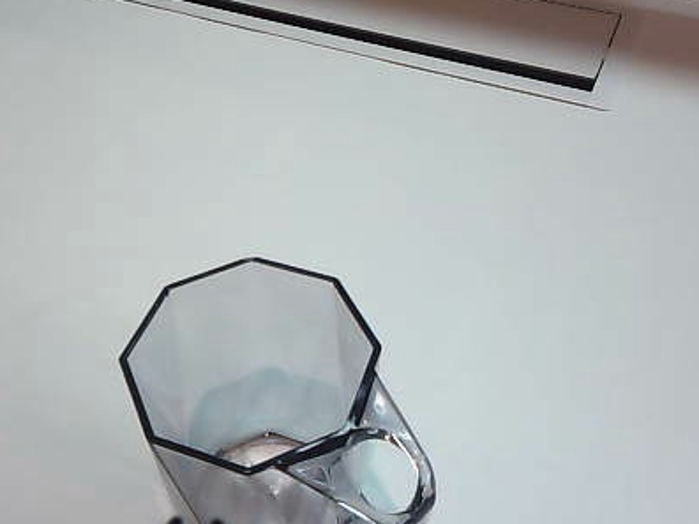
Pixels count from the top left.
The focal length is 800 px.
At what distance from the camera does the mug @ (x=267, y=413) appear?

Approximately 33.1 cm.

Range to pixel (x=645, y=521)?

Pixel (x=645, y=521) sits about 32.7 cm away.

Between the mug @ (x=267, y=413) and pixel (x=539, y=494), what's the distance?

Just about 11.3 cm.

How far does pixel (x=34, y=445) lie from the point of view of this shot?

Close to 33.9 cm.

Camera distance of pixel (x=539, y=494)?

The depth is 33.3 cm.

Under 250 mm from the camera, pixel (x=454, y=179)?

No.

